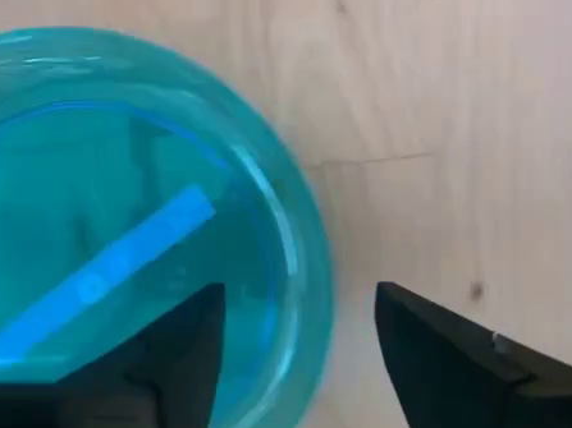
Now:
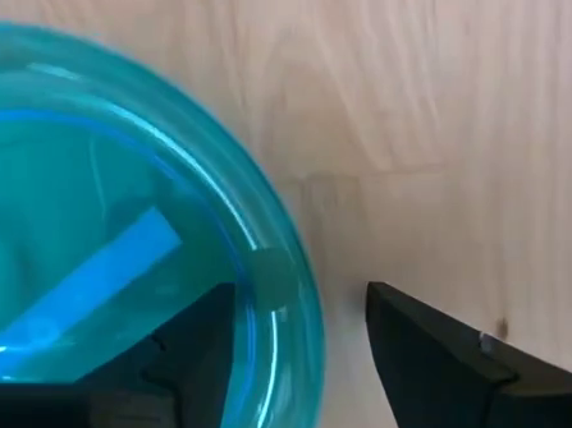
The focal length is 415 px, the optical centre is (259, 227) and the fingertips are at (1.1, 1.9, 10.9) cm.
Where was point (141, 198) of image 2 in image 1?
[186, 175]
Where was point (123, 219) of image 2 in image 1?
[166, 194]
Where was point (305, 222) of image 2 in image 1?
[319, 200]
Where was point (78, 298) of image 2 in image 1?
[112, 269]
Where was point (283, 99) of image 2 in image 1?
[304, 97]
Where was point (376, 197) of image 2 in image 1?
[376, 181]
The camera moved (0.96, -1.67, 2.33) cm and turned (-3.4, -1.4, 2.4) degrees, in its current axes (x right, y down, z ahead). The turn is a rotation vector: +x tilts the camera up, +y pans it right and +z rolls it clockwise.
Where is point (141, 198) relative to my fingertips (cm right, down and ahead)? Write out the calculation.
In image 1: (186, 175)
Lens distortion: small
Without the rotation = (186, 175) rotated by (3.4, 1.4, -2.4) degrees = (193, 153)
Disparity in x = 193 - 141 = 52 px
Pixels from centre = 193 - 259 = -66 px
Depth = (focal length * move right - pixels from centre * move ahead) / disparity = (415 * 0.96 - (-66) * 2.33) / 52 = (398.4 - (-153.78)) / 52 = 552.18 / 52 = 10.6 cm
Right of the camera = (x - centre x) * depth / focal length = (141 - 259) * 10.6 / 415 = -3.0 cm
Down from the camera = (y - centre y) * depth / focal length = (198 - 227) * 10.6 / 415 = -0.7 cm
From the fingertips = (right, down, depth) - fingertips = (-3.0, -0.7, 10.6) - (1.1, 1.9, 10.9) = (-4.1, -2.6, -0.3) cm
Between the fingers? no
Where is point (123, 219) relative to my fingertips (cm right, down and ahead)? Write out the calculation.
In image 1: (166, 194)
Lens distortion: small
Without the rotation = (166, 194) rotated by (3.4, 1.4, -2.4) degrees = (174, 173)
Disparity in x = 174 - 123 = 51 px
Pixels from centre = 174 - 259 = -85 px
Depth = (focal length * move right - pixels from centre * move ahead) / disparity = (415 * 0.96 - (-85) * 2.33) / 51 = (398.4 - (-198.05)) / 51 = 596.45 / 51 = 11.7 cm
Right of the camera = (x - centre x) * depth / focal length = (123 - 259) * 11.7 / 415 = -3.8 cm
Down from the camera = (y - centre y) * depth / focal length = (219 - 227) * 11.7 / 415 = -0.2 cm
From the fingertips = (right, down, depth) - fingertips = (-3.8, -0.2, 11.7) - (1.1, 1.9, 10.9) = (-4.9, -2.1, 0.8) cm
Between the fingers? maybe
